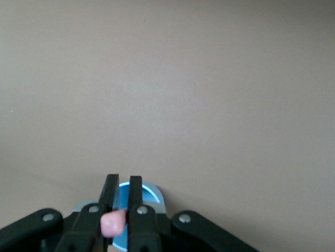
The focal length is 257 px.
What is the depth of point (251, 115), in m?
0.40
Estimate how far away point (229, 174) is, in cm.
39.0
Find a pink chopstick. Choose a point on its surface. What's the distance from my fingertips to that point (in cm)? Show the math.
Where the fingertips would meet: at (125, 191), depth ≈ 16.4 cm
Pink chopstick: at (113, 223), depth ≈ 10.9 cm
Forward = object depth - fingertip depth = 10.9 - 16.4 = -5.5 cm
Right of the fingertips ≈ -0.2 cm
Down from the fingertips ≈ -0.6 cm
Distance = √(forward² + right² + down²) = √((-5.5)² + (-0.2)² + (-0.6)²) = 5.5 cm
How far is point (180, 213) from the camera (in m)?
0.11
